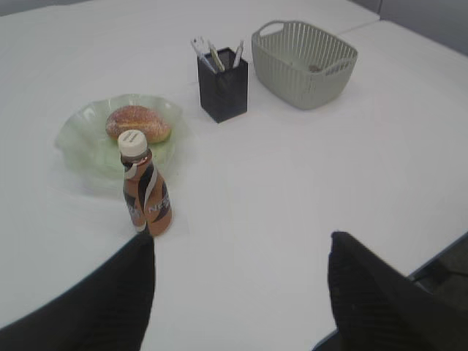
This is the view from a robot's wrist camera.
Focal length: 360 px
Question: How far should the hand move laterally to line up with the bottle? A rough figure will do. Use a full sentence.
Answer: The left-right offset of the bottle with respect to the end effector is 0.12 metres to the left.

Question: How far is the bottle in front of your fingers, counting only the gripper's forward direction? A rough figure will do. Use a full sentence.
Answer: Only counting the approach direction, the bottle is forward of the fingertip plane by 0.31 metres.

